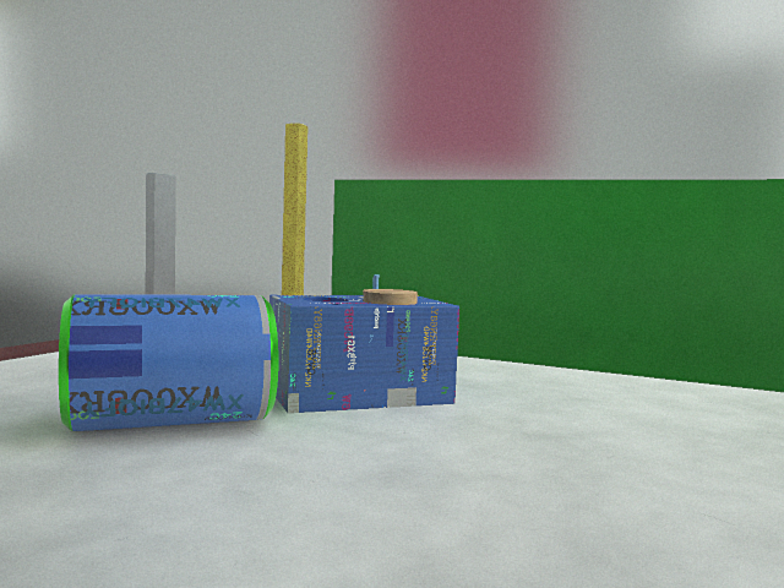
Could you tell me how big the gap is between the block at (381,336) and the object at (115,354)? 14 mm.
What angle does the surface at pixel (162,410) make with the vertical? 37 deg.
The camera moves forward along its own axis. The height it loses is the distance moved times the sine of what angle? 5 deg.
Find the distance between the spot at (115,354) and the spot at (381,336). 163 mm.
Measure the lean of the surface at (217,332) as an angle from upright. 33 deg.
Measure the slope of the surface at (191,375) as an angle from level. 87 deg.
